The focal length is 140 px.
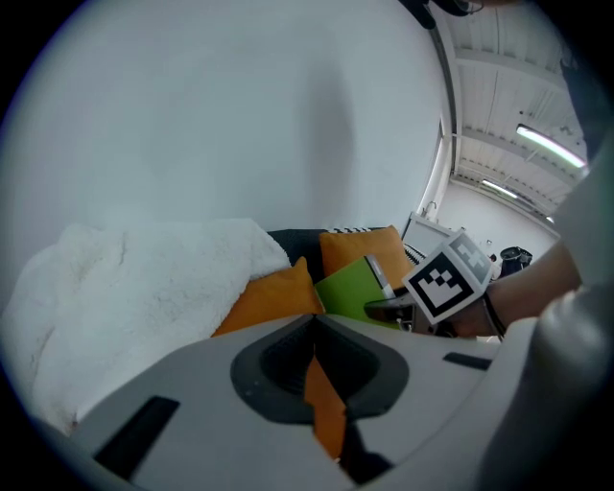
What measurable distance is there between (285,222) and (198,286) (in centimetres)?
27.8

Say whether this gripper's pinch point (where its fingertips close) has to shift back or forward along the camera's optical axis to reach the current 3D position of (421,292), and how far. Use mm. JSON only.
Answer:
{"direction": "forward", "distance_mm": 21}

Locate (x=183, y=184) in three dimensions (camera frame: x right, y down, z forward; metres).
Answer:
(-0.224, -0.109, 0.202)

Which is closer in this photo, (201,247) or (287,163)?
(201,247)

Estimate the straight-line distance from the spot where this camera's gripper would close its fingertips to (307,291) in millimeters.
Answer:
139

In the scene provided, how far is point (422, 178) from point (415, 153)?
0.445 meters

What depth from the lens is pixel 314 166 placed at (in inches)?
14.42

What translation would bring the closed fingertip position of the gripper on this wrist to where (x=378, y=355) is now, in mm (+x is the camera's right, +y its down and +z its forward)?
(24, -3, -57)

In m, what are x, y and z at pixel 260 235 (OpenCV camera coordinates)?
(-0.096, -0.019, 0.282)

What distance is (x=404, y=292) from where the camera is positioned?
9.21 inches

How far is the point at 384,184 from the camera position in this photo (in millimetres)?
648

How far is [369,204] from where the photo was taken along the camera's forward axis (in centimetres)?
63.8

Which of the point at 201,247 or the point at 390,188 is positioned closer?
the point at 201,247

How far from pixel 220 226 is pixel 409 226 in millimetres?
1547

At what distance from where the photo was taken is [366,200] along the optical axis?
0.607m

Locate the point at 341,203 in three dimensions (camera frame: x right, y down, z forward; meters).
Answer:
(0.118, -0.149, 0.505)

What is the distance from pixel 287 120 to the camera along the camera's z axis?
26.4cm

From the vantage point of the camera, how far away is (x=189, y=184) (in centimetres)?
20.9

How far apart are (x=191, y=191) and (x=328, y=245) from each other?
1.035 ft

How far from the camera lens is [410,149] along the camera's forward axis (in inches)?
27.12

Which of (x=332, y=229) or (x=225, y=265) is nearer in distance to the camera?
(x=225, y=265)

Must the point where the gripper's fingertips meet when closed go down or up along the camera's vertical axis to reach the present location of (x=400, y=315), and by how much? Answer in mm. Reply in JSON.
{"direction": "down", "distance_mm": 43}

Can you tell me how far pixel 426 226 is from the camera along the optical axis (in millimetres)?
1138

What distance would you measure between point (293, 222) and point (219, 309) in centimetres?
30.1

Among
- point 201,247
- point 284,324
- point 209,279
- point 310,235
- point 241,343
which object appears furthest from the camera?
point 310,235

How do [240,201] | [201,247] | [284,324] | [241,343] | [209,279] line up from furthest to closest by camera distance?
[240,201] > [201,247] > [209,279] > [284,324] > [241,343]

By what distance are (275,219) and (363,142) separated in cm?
41.4
